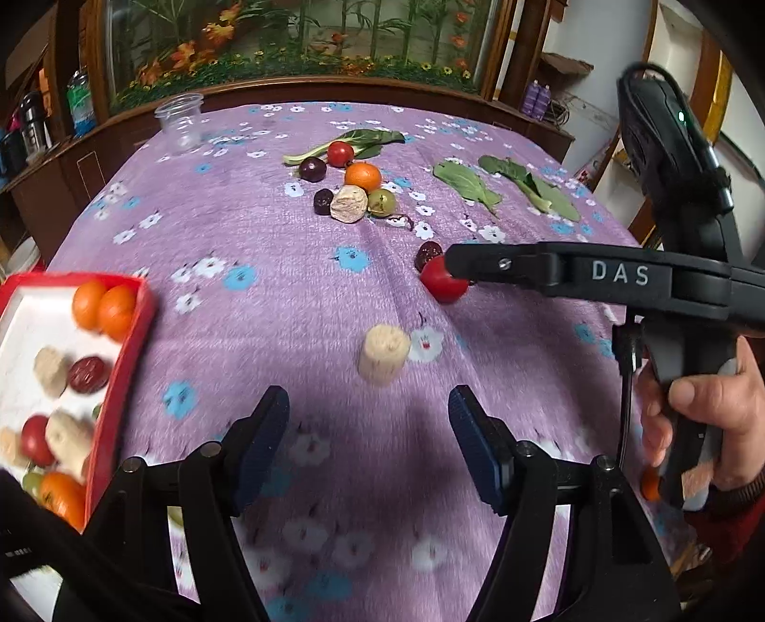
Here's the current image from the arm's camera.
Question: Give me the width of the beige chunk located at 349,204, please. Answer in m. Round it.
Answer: Something like 0.03 m.

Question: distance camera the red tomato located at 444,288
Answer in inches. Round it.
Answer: 8 in or so.

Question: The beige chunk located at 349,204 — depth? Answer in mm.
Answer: It's 234 mm away.

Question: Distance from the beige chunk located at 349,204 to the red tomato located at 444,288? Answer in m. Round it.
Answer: It comes to 0.11 m.

